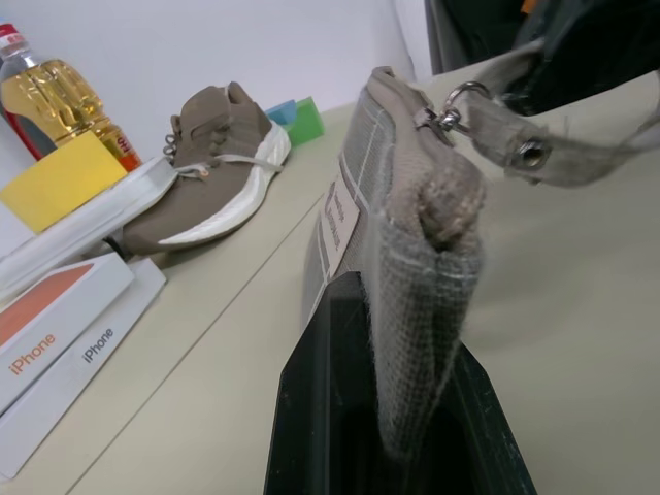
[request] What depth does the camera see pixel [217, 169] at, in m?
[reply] 0.402 meters.
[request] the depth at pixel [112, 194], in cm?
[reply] 33.3 centimeters.
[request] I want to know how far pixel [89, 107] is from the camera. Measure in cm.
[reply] 49.2 centimeters.
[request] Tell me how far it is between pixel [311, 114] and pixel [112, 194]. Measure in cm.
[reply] 31.8 centimeters.
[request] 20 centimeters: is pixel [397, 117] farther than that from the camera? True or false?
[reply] False.
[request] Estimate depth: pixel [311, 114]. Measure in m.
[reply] 0.572 meters.
